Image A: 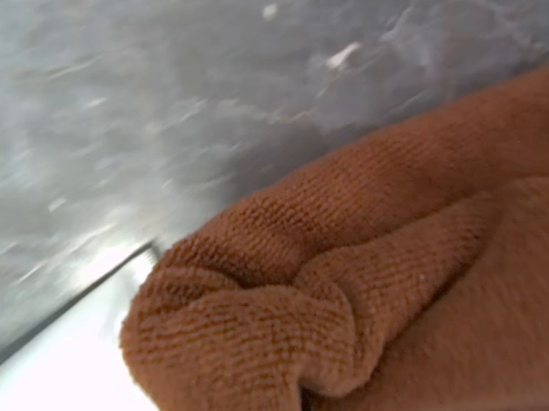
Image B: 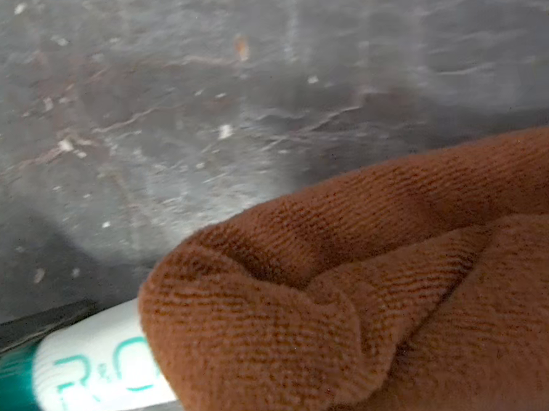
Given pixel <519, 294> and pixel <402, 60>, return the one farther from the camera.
pixel <402, 60>

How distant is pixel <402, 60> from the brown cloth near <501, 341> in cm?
7.2 cm

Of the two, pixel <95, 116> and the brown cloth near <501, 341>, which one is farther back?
pixel <95, 116>

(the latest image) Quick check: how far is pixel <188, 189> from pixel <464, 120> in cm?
8.9 cm

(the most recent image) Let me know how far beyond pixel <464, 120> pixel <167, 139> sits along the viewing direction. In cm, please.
2.3 cm

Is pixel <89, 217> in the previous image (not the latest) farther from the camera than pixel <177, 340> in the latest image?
yes

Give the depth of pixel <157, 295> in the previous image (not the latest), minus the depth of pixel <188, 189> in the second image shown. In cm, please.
-6.4 cm

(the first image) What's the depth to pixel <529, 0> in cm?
9.8 cm

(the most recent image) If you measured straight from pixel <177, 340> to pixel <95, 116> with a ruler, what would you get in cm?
10.0 cm

